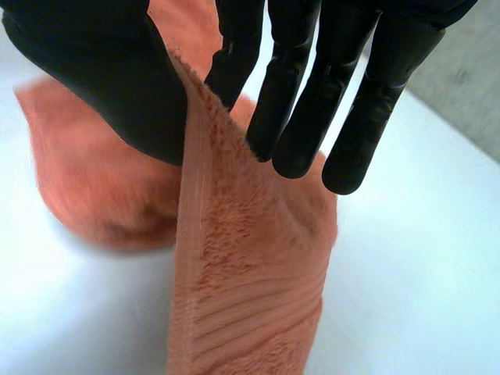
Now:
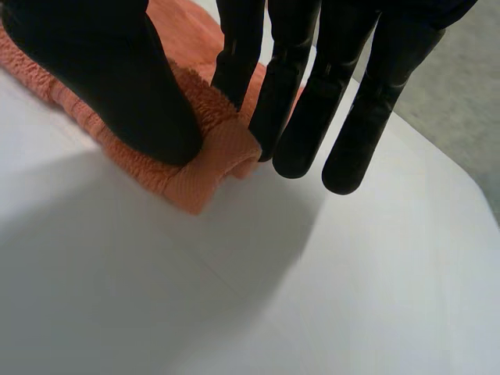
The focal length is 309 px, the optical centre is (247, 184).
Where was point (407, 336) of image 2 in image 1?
out of view
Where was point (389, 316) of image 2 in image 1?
out of view
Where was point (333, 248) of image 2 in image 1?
out of view
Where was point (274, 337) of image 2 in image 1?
out of view
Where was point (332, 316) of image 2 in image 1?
out of view
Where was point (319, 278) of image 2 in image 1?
out of view
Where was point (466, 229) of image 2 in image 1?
out of view
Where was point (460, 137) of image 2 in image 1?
out of view
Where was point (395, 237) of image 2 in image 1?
out of view
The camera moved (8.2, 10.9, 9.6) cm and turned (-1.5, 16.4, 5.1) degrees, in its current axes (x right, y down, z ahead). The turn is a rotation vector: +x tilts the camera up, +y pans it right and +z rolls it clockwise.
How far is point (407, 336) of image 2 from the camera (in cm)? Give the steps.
In image 1: out of view, so can't triangulate
Estimated depth ~ 20.2 cm
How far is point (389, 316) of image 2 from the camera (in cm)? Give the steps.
In image 1: out of view, so can't triangulate
Estimated depth ~ 20.1 cm
